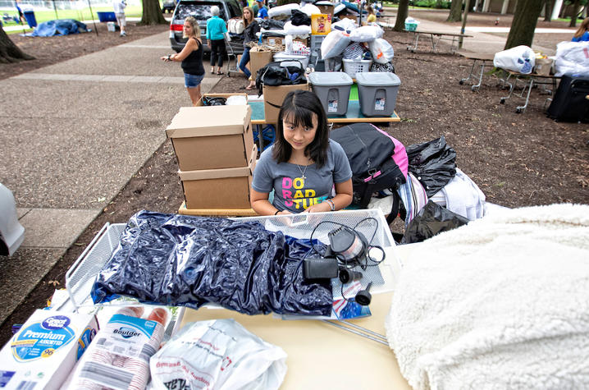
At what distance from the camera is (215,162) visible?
9.09ft

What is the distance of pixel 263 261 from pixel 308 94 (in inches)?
42.9

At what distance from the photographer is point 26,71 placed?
28.8ft

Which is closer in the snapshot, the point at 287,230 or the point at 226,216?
the point at 287,230

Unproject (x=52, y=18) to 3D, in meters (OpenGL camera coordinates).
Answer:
(-15.73, 11.49, -21.42)

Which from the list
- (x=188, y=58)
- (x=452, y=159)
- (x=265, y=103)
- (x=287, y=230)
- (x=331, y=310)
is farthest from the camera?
(x=188, y=58)

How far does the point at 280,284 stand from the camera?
1271 mm

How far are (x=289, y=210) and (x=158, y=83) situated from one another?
724cm

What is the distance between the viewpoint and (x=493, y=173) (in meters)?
4.50

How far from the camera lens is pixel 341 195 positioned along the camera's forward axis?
2277mm

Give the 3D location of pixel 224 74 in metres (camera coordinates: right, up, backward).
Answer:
(-1.95, 3.35, -9.14)

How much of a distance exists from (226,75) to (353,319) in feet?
29.0

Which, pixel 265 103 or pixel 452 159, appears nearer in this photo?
pixel 452 159

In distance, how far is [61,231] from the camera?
3.36 m

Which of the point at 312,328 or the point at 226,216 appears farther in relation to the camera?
the point at 226,216

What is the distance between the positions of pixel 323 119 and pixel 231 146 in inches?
39.8

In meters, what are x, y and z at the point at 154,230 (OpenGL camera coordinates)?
(-0.59, -0.15, -1.40)

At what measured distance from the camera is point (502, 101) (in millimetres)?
7137

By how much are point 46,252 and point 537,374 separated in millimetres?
3716

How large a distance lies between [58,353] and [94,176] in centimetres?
384

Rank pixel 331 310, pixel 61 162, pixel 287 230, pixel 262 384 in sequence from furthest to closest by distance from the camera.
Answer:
pixel 61 162 → pixel 287 230 → pixel 331 310 → pixel 262 384

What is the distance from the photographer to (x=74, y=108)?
254 inches

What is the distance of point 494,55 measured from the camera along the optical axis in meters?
7.96
